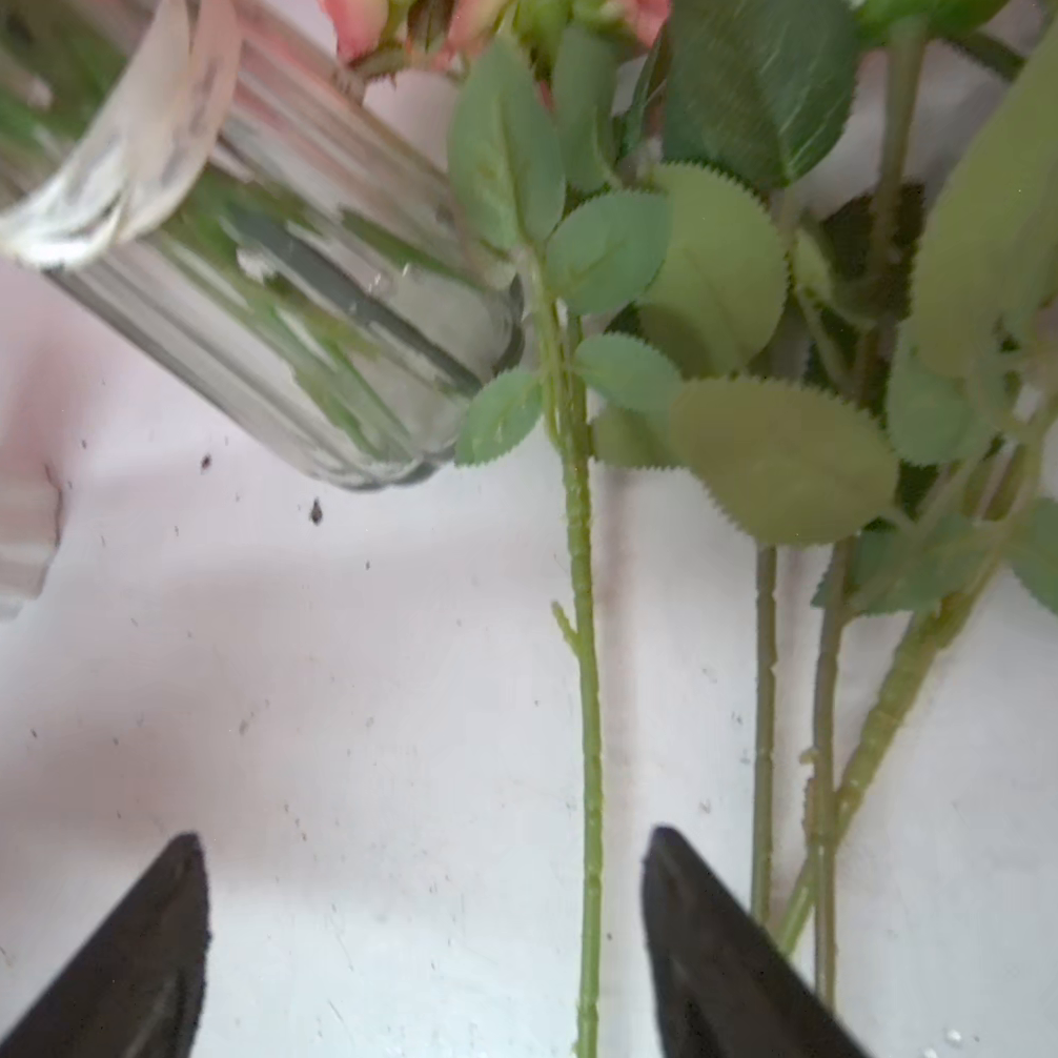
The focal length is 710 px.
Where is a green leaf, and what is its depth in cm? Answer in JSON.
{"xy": [763, 31], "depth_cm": 15.1}
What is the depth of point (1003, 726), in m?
0.16
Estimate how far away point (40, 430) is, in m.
0.39
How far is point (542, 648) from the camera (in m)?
0.22
